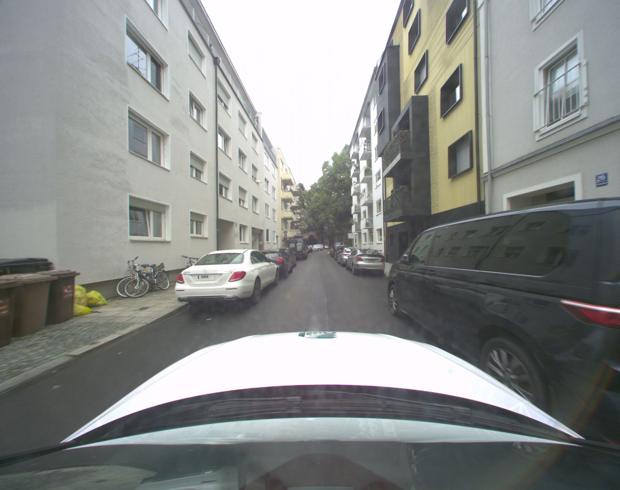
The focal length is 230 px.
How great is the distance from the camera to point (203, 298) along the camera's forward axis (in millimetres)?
5275

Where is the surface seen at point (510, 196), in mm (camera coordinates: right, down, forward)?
(5854, -1406, 6940)

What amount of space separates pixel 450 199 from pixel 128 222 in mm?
12215

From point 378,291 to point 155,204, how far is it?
8917mm

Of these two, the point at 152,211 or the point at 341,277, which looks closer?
the point at 152,211

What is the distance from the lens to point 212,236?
1286 centimetres

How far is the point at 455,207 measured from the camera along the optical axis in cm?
973

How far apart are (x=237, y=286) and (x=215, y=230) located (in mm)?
8873

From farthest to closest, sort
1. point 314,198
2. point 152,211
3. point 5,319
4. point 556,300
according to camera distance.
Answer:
point 314,198 → point 152,211 → point 5,319 → point 556,300

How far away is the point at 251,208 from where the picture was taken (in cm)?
2014

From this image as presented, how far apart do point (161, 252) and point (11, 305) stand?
17.0 ft

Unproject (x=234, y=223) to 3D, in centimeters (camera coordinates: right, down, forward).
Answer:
(-554, -137, 1613)

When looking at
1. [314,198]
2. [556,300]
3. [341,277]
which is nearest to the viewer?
[556,300]

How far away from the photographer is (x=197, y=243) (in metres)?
11.3

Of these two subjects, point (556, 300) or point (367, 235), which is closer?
point (556, 300)

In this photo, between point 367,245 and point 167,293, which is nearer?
point 167,293

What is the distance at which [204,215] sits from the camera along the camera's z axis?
477 inches

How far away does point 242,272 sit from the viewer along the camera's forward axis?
5618 millimetres

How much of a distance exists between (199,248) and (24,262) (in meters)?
6.18

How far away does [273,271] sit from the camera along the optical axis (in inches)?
330

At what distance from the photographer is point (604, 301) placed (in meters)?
1.43

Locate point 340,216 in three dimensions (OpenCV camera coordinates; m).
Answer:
(5.05, -5.24, 44.80)

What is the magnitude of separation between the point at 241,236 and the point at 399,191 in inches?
470
